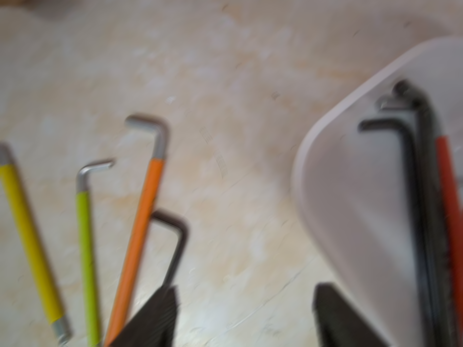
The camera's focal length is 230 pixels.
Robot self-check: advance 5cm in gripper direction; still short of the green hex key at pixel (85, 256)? yes
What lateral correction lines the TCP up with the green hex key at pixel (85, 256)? 13.8cm to the left
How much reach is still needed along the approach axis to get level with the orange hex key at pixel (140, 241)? approx. 9.2cm
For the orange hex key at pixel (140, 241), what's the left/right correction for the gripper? 8.9cm to the left
